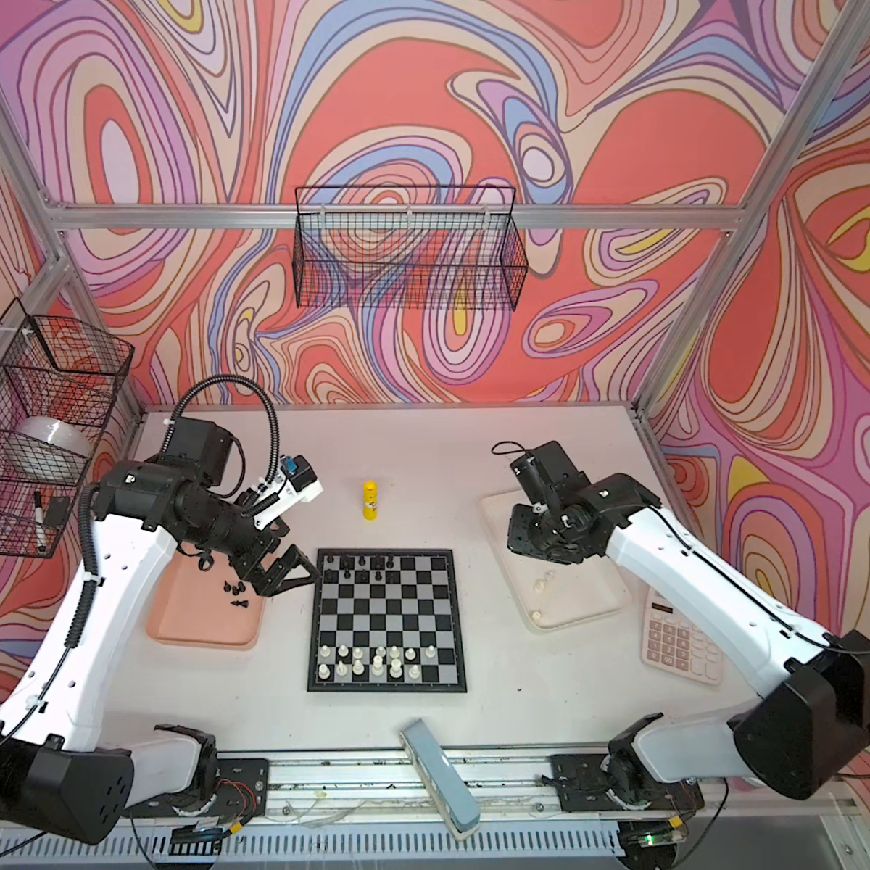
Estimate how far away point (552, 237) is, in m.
0.99
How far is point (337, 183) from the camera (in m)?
0.90
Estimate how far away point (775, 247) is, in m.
0.88
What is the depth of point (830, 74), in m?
0.76
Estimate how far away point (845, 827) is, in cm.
72.6
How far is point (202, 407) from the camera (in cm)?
127.2
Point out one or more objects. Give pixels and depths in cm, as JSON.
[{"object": "silver tape roll", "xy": [56, 433], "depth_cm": 74.9}, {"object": "grey stapler", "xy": [451, 795], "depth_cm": 69.5}]
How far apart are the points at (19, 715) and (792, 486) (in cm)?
103.6
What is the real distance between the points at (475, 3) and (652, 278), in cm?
58.9
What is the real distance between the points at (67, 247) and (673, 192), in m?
1.07
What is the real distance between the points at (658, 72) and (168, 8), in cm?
71.0
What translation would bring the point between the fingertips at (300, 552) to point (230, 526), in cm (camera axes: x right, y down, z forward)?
-6.3, -4.9, -11.2
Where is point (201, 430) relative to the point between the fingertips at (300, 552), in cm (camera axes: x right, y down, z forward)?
-8.7, -15.4, -13.7
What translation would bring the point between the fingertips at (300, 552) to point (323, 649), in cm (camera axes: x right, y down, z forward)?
1.9, 18.1, 14.7
